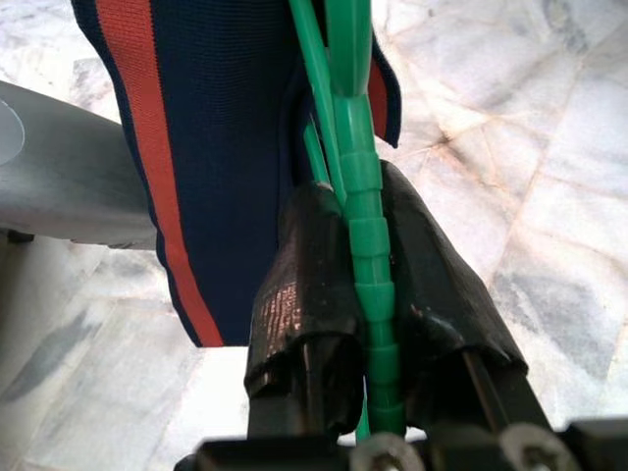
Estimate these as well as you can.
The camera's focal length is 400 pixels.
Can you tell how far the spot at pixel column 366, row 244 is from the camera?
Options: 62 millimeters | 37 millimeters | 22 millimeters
62 millimeters
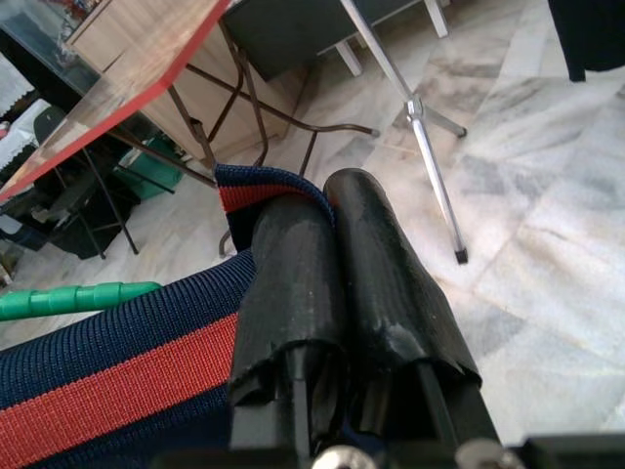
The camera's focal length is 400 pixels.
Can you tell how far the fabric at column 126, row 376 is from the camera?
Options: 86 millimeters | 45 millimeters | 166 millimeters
86 millimeters
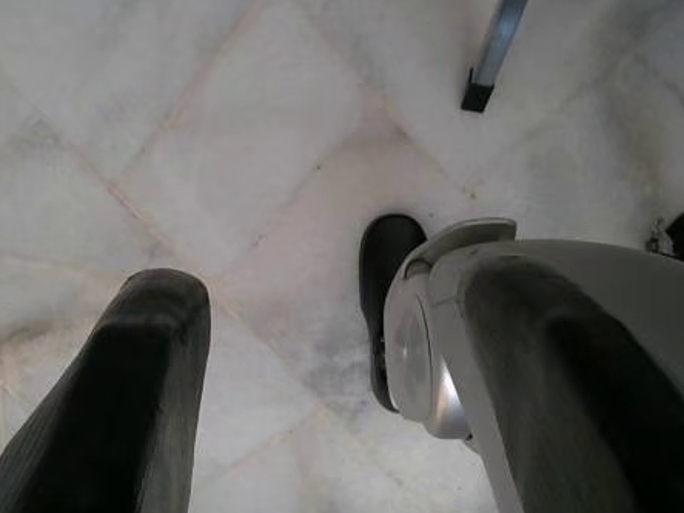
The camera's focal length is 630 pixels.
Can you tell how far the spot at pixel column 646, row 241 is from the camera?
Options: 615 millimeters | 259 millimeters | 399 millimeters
615 millimeters
